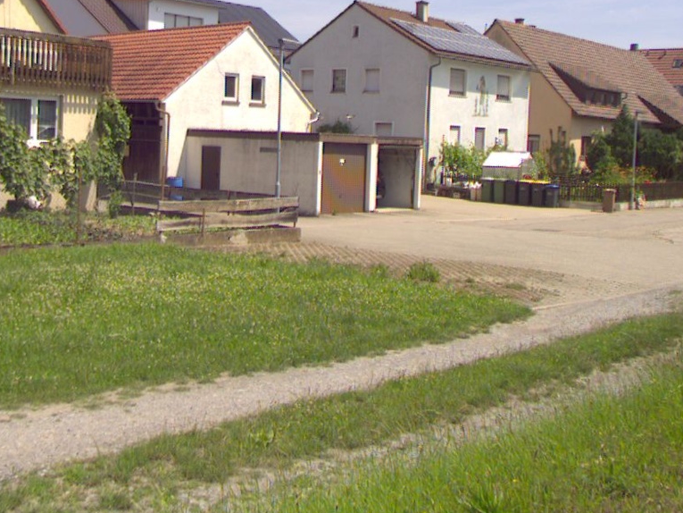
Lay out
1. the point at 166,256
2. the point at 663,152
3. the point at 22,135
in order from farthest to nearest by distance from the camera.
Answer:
the point at 663,152 → the point at 22,135 → the point at 166,256

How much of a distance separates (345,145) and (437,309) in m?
18.6

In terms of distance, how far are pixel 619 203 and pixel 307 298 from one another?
31.5 m

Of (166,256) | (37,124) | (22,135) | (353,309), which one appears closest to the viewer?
(353,309)

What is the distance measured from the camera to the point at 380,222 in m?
25.9

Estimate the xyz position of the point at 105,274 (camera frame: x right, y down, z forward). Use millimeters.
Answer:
(-3125, 262, 11540)

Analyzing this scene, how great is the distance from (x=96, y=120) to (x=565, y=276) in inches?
535

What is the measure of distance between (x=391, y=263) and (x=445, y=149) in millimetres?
28887

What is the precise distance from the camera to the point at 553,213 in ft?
117

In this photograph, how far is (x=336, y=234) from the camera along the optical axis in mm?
21550

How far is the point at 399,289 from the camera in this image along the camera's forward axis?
11634mm

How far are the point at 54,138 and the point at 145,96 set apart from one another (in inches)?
363

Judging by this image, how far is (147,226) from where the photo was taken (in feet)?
60.1

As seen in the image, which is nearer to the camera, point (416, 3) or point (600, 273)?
point (600, 273)

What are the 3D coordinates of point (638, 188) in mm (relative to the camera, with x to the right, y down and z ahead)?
(12541, -2946, 40841)

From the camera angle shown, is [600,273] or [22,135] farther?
[22,135]

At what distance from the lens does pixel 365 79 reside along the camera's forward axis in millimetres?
45452

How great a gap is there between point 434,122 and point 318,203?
17636 millimetres

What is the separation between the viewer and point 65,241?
14.5 m

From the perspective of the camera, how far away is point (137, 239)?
51.5 ft

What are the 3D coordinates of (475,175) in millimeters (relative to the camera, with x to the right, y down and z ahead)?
(6024, -3630, 42435)

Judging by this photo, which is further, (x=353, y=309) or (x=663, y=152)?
(x=663, y=152)

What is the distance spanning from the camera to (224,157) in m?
30.0
